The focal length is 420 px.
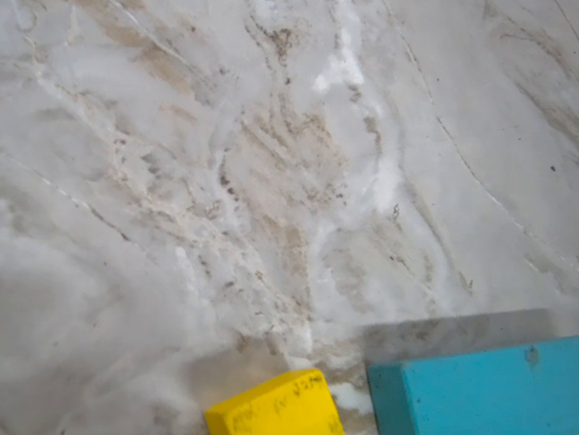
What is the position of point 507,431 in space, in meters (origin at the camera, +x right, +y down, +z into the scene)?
(0.061, 0.059, 0.138)

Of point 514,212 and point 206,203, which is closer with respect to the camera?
point 206,203

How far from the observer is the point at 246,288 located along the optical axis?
12.3 cm

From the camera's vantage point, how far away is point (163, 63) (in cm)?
13.3

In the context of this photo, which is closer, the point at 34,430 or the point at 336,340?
the point at 34,430

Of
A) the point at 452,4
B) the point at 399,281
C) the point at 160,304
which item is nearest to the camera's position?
the point at 160,304

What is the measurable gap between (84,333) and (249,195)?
6.3 cm

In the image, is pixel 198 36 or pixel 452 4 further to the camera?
pixel 452 4

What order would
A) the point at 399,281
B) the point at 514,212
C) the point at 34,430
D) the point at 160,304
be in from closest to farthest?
1. the point at 34,430
2. the point at 160,304
3. the point at 399,281
4. the point at 514,212

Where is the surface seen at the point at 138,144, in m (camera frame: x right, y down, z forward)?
(-0.044, -0.020, 0.119)

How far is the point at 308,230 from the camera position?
0.142 m

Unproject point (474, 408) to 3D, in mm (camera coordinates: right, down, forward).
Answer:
(51, 52, 134)

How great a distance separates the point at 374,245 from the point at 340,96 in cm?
5.4

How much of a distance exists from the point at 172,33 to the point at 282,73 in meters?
0.041

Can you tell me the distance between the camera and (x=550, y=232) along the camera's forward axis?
20.9cm

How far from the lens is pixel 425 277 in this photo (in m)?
0.162

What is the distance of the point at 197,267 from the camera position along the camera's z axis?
0.384 ft

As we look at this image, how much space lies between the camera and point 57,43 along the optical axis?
11.6 centimetres

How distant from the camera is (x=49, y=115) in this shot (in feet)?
0.353

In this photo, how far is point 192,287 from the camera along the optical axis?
0.114 meters

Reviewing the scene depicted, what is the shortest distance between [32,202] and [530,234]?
19.0 cm

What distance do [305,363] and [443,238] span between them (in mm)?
76

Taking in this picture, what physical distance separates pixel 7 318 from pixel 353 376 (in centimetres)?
9.9
